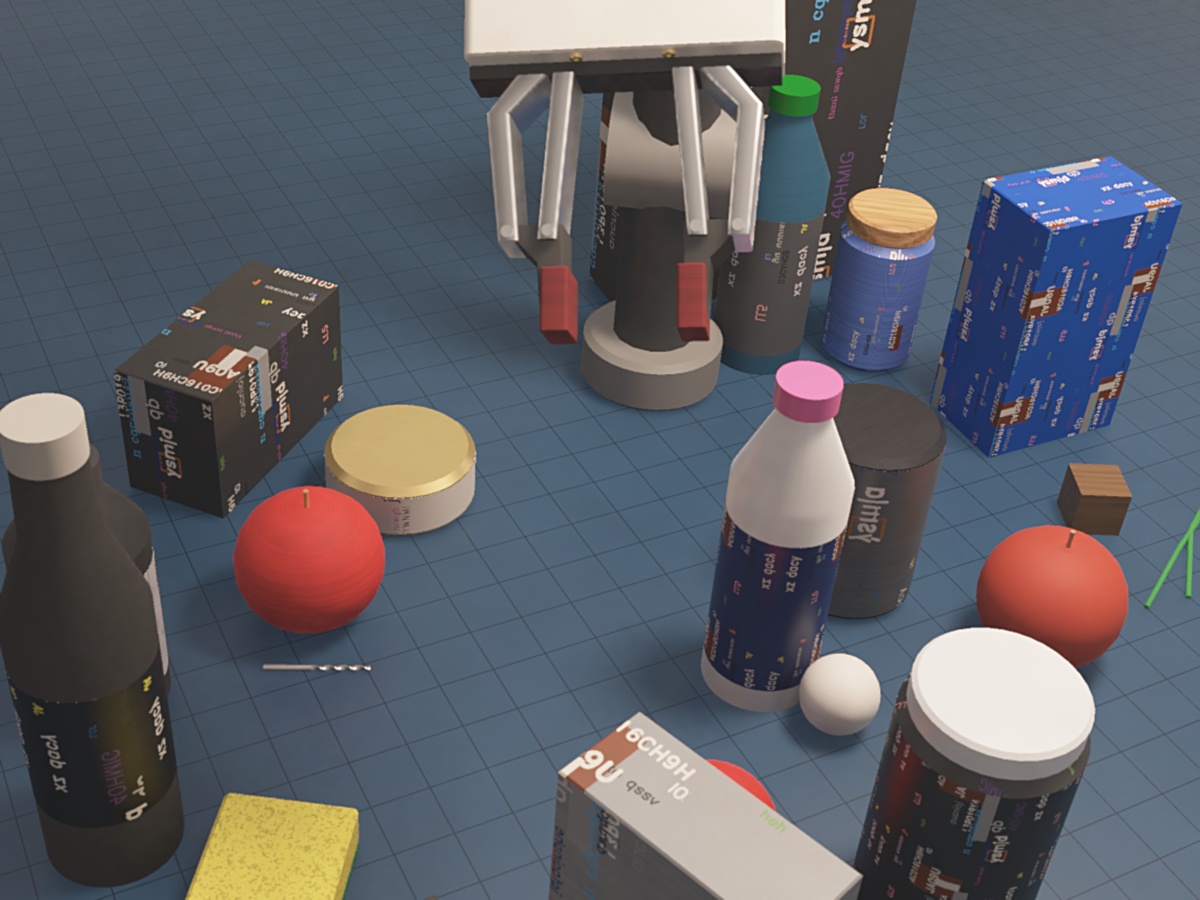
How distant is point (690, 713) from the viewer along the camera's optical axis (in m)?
0.787

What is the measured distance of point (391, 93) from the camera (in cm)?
133.4

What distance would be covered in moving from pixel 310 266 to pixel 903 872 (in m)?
0.635

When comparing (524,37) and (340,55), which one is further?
(340,55)

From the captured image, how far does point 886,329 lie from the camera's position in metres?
1.017

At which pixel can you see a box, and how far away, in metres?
(1051, 302), 0.914 metres

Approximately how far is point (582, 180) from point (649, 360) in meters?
0.305

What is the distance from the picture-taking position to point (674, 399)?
0.984 meters

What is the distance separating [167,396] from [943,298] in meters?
0.563

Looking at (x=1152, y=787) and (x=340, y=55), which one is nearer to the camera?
(x=1152, y=787)

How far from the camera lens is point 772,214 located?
0.961m

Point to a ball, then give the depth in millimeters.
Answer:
(839, 694), 757 millimeters

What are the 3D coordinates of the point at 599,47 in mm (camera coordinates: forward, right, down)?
(568, 0, -146)

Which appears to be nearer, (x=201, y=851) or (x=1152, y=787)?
(x=201, y=851)

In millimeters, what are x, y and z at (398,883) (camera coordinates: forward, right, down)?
(693, -89, 192)

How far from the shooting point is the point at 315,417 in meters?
0.951

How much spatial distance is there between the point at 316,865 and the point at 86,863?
10.0 cm

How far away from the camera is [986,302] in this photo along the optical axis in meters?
0.943

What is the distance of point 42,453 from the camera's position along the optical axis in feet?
1.827
